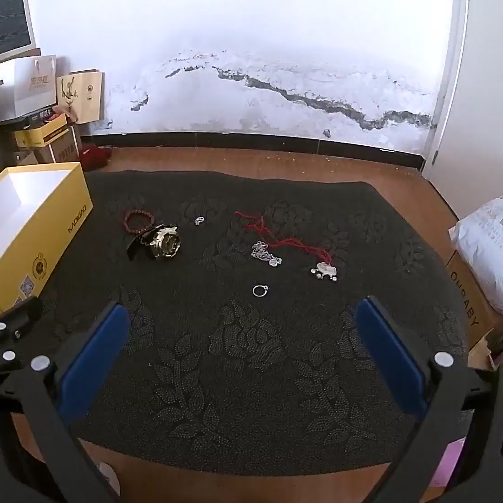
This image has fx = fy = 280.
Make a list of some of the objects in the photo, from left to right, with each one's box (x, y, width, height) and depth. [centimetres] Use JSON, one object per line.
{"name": "yellow box", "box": [14, 113, 54, 35], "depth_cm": 114.8}
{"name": "cardboard box", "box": [34, 126, 45, 37], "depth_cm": 138.8}
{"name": "brown paper bag", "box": [57, 69, 46, 55], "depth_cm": 136.4}
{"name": "red cord necklace", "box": [235, 211, 98, 54], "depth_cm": 49.4}
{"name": "silver chain necklace", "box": [251, 241, 31, 26], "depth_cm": 44.5}

